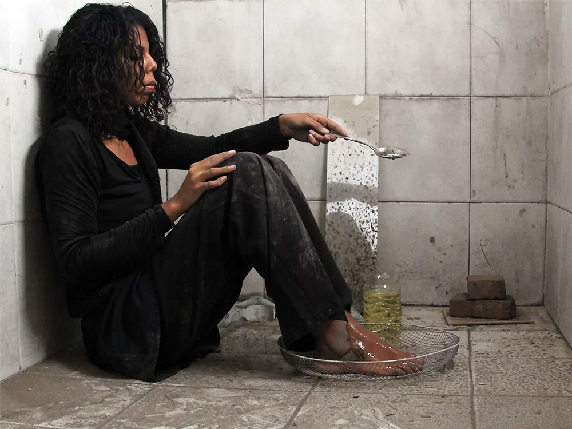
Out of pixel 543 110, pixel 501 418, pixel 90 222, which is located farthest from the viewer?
pixel 543 110

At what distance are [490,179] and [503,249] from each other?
0.98 feet

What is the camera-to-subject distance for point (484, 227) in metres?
2.94

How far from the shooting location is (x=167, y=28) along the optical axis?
122 inches

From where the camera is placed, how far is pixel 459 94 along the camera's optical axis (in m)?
2.92

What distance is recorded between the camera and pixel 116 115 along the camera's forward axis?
6.87ft

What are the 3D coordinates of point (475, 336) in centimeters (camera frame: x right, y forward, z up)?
(67, 247, -43)

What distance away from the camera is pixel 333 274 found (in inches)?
77.7

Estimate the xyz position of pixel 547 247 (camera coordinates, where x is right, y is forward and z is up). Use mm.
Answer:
(1073, 2891, -135)

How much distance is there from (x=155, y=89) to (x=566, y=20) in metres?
1.46

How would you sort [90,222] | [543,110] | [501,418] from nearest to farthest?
1. [501,418]
2. [90,222]
3. [543,110]

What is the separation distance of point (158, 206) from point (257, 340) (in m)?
0.76

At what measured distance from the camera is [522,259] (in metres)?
2.93

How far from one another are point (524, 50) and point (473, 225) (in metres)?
0.75

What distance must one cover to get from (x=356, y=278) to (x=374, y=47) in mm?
973

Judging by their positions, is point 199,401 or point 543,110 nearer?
point 199,401

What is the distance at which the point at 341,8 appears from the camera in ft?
9.71

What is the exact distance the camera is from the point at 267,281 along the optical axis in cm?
191

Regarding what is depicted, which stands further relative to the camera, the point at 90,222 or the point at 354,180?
the point at 354,180

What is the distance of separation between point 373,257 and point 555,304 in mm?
726

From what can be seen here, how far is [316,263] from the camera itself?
191cm

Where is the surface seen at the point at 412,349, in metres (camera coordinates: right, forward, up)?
(0.40, 2.21, -0.42)

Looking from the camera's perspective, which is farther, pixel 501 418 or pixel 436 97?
pixel 436 97
